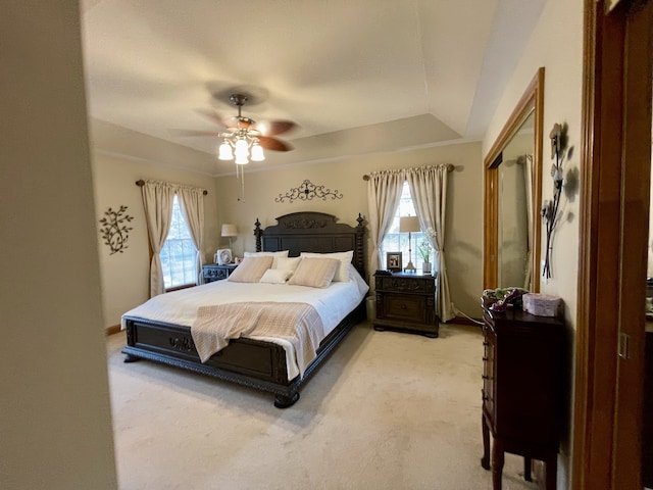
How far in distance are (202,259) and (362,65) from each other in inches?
169

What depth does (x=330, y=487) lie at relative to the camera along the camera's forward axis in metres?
1.51

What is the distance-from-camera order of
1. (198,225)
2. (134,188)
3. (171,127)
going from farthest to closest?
(198,225) > (134,188) > (171,127)

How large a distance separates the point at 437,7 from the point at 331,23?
2.08ft

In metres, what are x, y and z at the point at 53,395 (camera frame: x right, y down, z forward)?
(-0.59, 0.33, 0.60)

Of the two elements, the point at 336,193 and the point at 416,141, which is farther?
the point at 336,193

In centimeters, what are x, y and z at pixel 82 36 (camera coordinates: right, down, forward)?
(-59, -50, 67)

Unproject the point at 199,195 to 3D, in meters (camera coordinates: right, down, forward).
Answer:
(-2.35, -0.92, 5.12)

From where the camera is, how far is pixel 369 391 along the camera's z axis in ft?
7.75

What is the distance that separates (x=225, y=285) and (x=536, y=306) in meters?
3.34

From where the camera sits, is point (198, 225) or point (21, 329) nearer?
point (21, 329)

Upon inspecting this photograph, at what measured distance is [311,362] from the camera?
2.50 metres

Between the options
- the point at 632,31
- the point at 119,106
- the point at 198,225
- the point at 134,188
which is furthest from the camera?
the point at 198,225

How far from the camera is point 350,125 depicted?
3549 millimetres

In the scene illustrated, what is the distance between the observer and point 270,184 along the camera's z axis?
5.01 metres

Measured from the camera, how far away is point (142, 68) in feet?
7.19

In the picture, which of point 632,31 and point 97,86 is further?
point 97,86

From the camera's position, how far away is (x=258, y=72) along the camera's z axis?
2283 millimetres

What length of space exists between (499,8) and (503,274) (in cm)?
259

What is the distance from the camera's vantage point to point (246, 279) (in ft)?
12.7

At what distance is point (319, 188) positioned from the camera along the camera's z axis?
4.63 metres

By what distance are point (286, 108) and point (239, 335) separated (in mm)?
2340

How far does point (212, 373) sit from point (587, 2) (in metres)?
3.19
